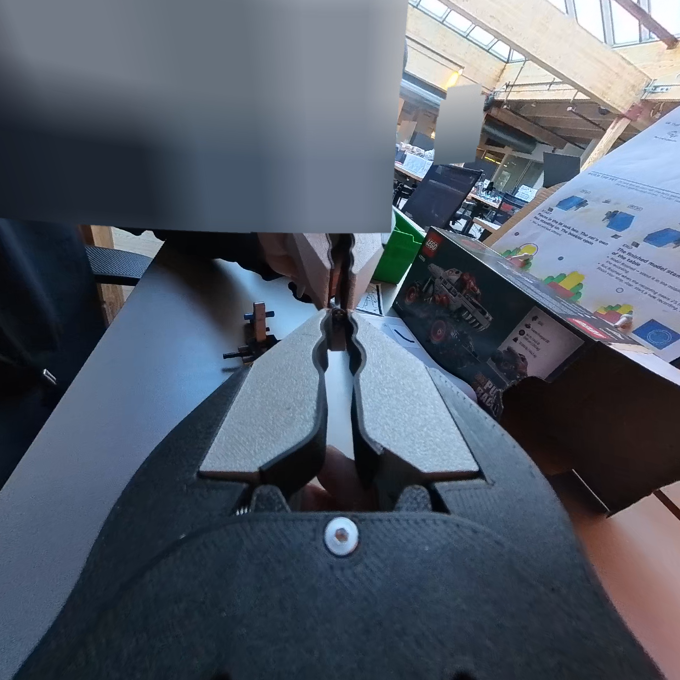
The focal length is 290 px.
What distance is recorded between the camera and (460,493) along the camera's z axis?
6.0cm

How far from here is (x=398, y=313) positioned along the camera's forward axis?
47.6 centimetres

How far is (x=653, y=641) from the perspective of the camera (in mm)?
202

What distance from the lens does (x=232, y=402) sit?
8.2 cm

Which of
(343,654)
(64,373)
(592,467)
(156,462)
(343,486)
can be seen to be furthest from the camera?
(592,467)

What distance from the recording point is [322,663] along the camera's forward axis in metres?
0.037

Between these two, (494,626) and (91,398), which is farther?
(91,398)

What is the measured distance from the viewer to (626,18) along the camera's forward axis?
459.6 centimetres

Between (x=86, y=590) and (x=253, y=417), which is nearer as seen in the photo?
(x=86, y=590)

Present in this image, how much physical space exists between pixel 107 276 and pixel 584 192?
73.2 cm

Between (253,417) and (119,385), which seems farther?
(119,385)

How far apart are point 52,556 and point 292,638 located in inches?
7.42

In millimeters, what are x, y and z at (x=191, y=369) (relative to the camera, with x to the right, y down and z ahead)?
(-137, 27, 262)

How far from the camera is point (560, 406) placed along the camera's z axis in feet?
0.913

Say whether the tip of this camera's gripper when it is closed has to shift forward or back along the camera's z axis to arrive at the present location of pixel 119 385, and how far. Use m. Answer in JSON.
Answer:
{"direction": "forward", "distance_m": 0.076}

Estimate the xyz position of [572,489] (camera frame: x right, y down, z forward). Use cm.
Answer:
(23.8, 15.4, 29.2)

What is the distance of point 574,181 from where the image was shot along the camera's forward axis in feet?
1.465

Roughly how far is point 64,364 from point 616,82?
782.6 cm

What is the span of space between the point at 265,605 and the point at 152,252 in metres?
1.431

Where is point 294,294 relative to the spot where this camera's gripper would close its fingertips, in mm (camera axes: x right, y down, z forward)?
(-47, -33, 143)

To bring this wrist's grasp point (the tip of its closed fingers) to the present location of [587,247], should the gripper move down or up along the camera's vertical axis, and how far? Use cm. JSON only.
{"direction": "up", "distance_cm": 11.4}

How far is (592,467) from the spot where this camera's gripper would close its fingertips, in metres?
0.320

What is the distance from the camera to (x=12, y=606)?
0.129 m

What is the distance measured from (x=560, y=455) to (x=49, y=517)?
16.41 inches

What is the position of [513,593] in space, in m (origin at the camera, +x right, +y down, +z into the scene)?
(0.026, 0.039, 0.043)

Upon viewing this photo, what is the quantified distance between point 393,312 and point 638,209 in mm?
345

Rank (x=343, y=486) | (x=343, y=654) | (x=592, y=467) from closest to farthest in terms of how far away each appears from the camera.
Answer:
(x=343, y=654), (x=343, y=486), (x=592, y=467)
